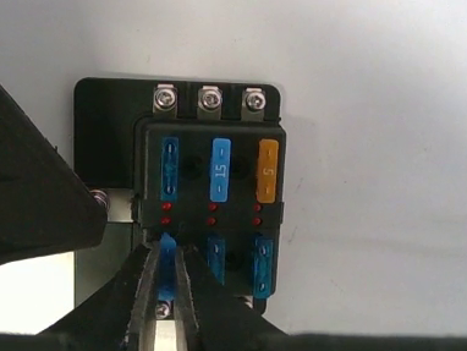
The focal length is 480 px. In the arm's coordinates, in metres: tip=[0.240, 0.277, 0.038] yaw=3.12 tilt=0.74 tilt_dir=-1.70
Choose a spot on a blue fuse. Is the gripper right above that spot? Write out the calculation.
Blue fuse: at (221, 144)
Where the gripper would land: (156, 254)
Offset right in the picture ≈ 0.022 m
Offset up in the picture ≈ 0.033 m
Picture right, in the arm's axes = (cos(yaw), sin(yaw)) = (cos(3.12), sin(3.12)) = (-1.000, 0.022)
Picture up, in the arm's axes = (-sin(yaw), cos(yaw)) = (-0.022, -1.000)
Move = offset right · picture right + offset up · picture up = 0.022 · (-1.000, 0.022) + 0.033 · (-0.022, -1.000) = (-0.023, -0.033) m
New position = tip + move = (0.240, 0.277) + (-0.023, -0.033) = (0.217, 0.244) m
Distance to move = √((-0.023)² + (-0.033)²) = 0.040 m
Lined up (within 0.02 m)? 0.040 ≥ 0.02, so no
